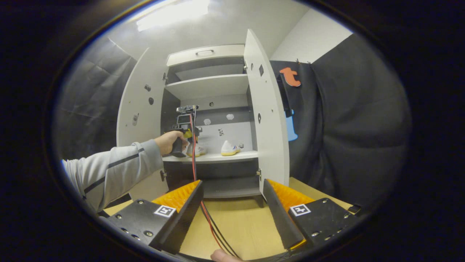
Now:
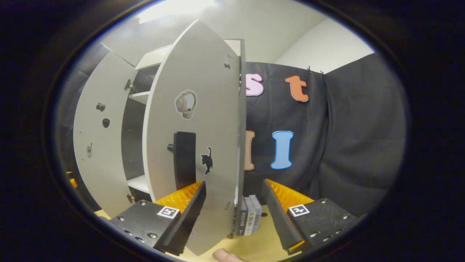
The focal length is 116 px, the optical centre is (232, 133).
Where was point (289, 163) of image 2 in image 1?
[296, 136]
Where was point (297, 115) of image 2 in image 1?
[294, 97]
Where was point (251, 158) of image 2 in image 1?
hidden
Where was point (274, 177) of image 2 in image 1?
hidden
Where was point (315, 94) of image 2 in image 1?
[306, 79]
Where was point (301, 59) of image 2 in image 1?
[289, 54]
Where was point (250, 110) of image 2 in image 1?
hidden
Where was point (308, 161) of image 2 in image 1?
[312, 133]
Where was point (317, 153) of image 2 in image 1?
[318, 127]
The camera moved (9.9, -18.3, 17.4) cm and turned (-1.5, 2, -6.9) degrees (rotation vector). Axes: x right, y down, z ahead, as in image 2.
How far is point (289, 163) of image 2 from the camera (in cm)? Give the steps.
Match in image 1: (296, 136)
Lens distortion: too large to triangulate
Estimated depth ~ 76.9 cm
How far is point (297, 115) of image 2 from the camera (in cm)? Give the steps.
Match in image 1: (294, 97)
Lens distortion: too large to triangulate
Estimated depth ~ 76.8 cm
